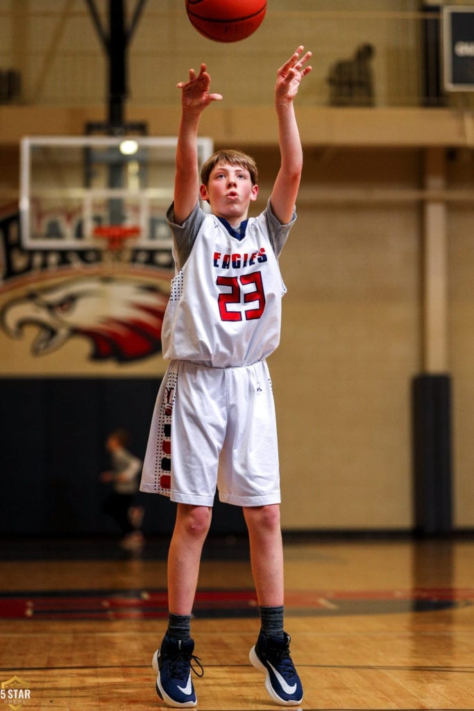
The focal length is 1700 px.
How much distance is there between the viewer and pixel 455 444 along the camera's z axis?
2208 cm

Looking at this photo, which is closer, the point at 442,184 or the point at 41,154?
the point at 41,154

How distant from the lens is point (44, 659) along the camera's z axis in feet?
21.2

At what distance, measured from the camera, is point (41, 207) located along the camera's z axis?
737 inches

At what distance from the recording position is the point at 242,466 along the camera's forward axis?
554 centimetres

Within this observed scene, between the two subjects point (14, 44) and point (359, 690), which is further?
point (14, 44)

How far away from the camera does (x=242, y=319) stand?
219 inches

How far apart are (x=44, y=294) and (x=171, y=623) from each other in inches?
641

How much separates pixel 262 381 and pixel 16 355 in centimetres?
1590

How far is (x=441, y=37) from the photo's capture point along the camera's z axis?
20710 millimetres

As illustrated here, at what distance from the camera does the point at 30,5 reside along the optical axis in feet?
68.4

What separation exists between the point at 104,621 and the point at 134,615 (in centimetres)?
50

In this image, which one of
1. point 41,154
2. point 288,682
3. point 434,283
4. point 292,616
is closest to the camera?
point 288,682

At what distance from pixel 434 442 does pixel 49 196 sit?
6.28 m

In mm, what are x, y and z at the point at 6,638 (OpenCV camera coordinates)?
(-1012, 1242, 7447)

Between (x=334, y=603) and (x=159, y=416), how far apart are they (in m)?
4.80

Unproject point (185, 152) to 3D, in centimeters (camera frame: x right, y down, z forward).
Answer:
(-16, -65, 542)

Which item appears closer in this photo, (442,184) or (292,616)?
(292,616)

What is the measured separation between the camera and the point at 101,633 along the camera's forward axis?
7.78 meters

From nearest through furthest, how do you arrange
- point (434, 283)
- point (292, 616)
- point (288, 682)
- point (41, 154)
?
point (288, 682), point (292, 616), point (41, 154), point (434, 283)

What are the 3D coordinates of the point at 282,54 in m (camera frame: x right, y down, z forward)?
(0.56, -3.69, 20.78)

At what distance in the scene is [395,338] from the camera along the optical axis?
72.7 feet

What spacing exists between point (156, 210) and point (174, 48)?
351cm
